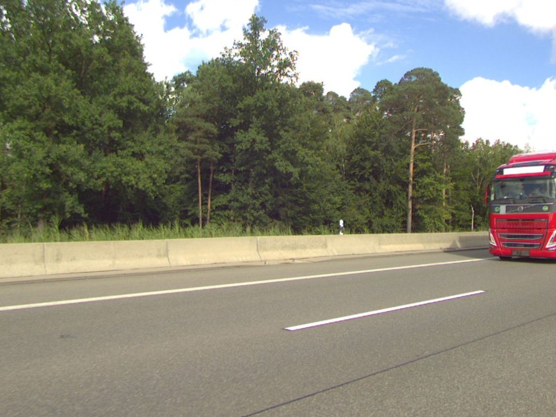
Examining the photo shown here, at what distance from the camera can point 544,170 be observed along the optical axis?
18622 mm

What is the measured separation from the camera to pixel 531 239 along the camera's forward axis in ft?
61.8

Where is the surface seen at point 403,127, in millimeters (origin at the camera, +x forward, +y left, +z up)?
(64597, -15446, 9689)

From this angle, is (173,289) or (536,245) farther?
(536,245)

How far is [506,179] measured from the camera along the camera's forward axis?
19.8 meters

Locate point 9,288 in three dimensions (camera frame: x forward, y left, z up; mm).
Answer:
(9667, 5353, -1539)

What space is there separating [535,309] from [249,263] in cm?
836

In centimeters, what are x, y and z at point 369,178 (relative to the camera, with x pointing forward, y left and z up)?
(7487, -1306, 425)

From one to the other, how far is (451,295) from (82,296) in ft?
22.8

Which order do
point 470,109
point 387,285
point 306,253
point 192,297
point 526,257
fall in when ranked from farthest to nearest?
point 470,109 → point 526,257 → point 306,253 → point 387,285 → point 192,297

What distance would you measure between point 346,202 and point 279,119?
873 inches

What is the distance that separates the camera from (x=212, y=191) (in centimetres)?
5472

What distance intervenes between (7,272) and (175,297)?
4743 millimetres

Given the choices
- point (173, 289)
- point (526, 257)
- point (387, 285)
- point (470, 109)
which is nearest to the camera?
point (173, 289)

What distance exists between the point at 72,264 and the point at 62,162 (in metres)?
15.6

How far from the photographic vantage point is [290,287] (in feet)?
35.1

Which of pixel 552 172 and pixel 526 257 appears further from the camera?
pixel 526 257

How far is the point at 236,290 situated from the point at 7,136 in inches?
745

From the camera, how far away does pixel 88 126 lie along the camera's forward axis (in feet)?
101

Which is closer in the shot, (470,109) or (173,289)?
(173,289)

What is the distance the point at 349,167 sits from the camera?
72123mm

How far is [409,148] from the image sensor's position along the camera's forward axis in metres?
65.8

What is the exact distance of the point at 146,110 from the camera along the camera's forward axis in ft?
109
